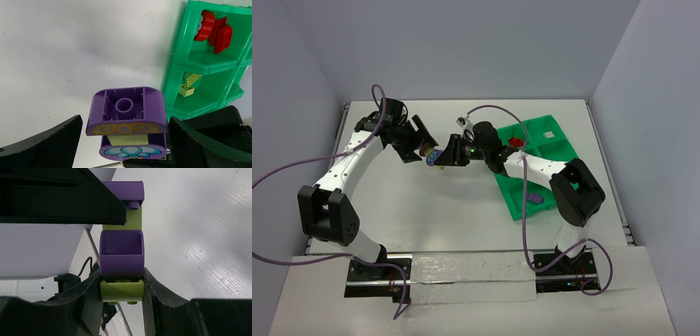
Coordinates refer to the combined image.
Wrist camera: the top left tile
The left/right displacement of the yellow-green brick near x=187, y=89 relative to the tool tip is 150 millimeters right.
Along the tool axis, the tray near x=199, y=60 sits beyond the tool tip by 221 millimeters.
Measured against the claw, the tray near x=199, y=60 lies right.
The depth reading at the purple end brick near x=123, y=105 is 129 millimeters.
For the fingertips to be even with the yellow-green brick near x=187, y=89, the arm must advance 224 millimeters.
